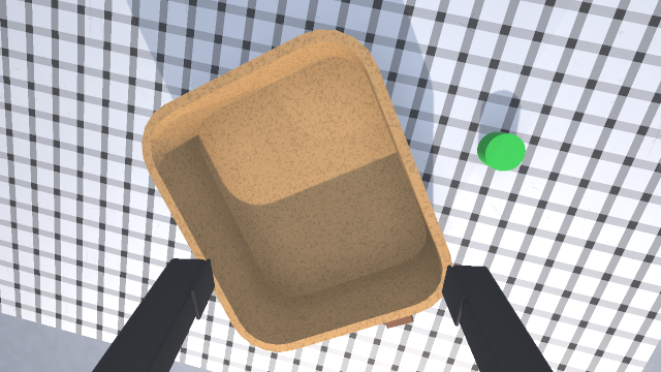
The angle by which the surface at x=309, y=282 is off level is 0°.
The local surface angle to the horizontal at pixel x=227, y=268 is 90°.
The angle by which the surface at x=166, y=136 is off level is 90°.
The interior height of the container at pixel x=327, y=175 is 7.0 centimetres.
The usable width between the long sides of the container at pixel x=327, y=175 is 17.0 centimetres.
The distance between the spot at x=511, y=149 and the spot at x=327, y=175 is 15.6 centimetres.
